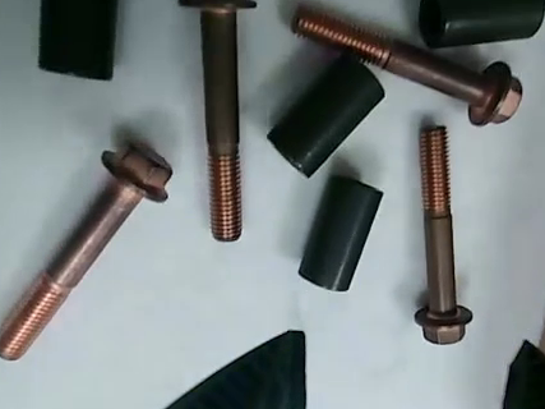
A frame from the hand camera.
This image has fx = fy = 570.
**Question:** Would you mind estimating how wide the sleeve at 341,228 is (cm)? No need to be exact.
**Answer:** 2 cm

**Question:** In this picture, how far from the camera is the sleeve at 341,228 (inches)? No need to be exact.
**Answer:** 7 in

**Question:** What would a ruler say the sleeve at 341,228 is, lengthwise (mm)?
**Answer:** 35 mm

